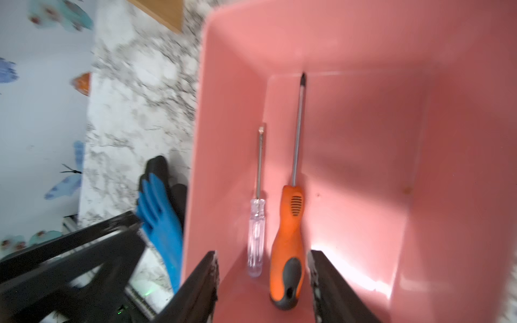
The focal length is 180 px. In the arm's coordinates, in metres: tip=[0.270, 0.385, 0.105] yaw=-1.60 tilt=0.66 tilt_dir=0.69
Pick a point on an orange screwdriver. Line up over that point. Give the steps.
Orange screwdriver: at (288, 255)
Spot straight below the gripper: (296, 225)
Error right in the picture ≈ -0.004 m
Error up in the picture ≈ -0.021 m
Picture right, in the arm's axes = (cos(yaw), sin(yaw)) = (cos(-1.60), sin(-1.60)) = (-0.029, -1.000)
Picture up, in the arm's axes = (-sin(yaw), cos(yaw)) = (1.000, -0.029)
Move = error right · picture right + error up · picture up = -0.004 · (-0.029, -1.000) + (-0.021) · (1.000, -0.029) = (-0.021, 0.005) m
Goal = tip + move = (0.270, 0.385) + (-0.021, 0.005) = (0.249, 0.390) m
Length of the move = √((-0.021)² + 0.005²) = 0.022 m
Lined up before the move (within 0.02 m)? 0.022 ≥ 0.02, so no
